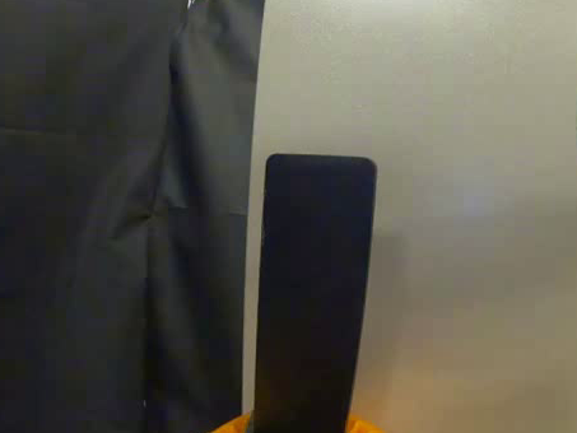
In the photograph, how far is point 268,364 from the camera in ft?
0.41

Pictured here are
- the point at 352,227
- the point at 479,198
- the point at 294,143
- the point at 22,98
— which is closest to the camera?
the point at 352,227

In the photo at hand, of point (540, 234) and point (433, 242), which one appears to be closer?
point (540, 234)

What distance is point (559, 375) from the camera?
0.12 metres

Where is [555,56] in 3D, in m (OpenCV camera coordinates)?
(0.104, -0.073, 0.123)

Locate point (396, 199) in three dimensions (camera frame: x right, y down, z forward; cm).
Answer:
(4.3, -0.8, 15.8)

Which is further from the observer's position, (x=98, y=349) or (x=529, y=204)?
(x=98, y=349)

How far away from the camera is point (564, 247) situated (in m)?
0.13

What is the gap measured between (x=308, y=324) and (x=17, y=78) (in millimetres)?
918

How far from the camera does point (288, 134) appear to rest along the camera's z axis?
178mm

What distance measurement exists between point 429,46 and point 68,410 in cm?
99.7

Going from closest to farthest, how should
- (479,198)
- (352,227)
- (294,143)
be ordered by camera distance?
(352,227) < (479,198) < (294,143)

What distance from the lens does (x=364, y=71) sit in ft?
0.52

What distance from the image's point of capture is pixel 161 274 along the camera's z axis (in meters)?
0.89

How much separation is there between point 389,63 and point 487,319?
0.405 ft

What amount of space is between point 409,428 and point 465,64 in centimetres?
17.6

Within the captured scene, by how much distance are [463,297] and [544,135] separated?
0.256 ft

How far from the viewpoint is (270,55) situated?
0.18 meters

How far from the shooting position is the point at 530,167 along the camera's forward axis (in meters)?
0.13

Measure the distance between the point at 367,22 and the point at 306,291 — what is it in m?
0.13

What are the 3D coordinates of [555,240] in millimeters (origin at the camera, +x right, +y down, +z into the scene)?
(99, 9, 128)

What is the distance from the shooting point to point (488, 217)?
0.463ft

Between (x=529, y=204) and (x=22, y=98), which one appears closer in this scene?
(x=529, y=204)
